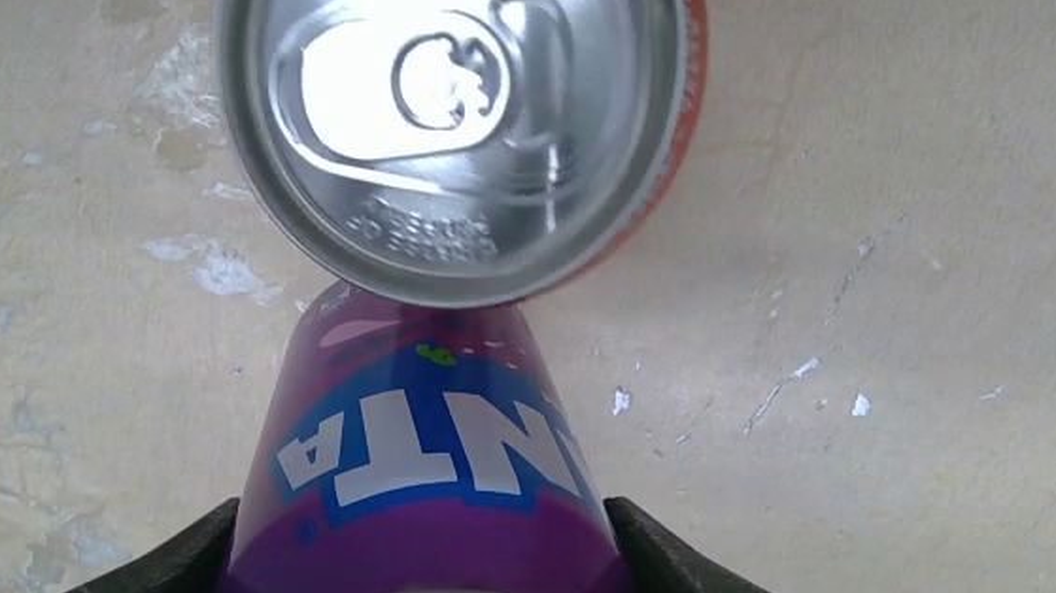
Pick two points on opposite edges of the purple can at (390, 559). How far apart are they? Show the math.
True span ≈ 5.7 cm
Opposite edges: (229, 559), (624, 559)
Apparent span = 624 - 229 = 395 px
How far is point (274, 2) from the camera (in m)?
0.083
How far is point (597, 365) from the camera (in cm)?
22.0
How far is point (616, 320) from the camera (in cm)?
21.3
